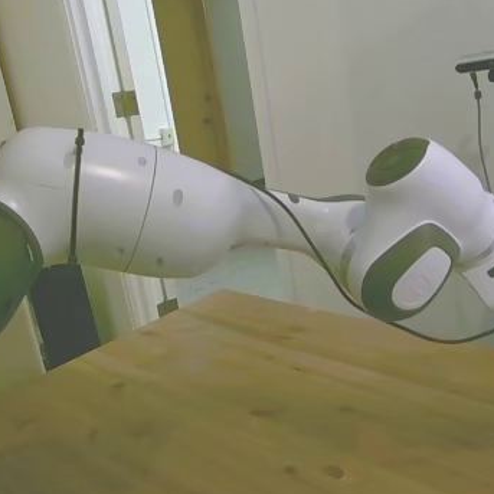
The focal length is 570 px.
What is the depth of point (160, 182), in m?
0.42
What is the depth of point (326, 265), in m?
0.61
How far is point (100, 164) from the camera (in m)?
0.41
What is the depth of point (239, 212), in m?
0.48
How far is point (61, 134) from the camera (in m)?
0.41
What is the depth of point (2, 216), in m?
0.36
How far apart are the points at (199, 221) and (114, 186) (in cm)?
6.7
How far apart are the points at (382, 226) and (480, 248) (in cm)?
11.1
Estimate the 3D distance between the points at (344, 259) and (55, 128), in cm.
29.2
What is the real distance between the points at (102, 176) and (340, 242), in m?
0.27
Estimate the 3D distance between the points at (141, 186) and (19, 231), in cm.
8.8
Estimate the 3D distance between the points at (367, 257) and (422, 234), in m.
0.06
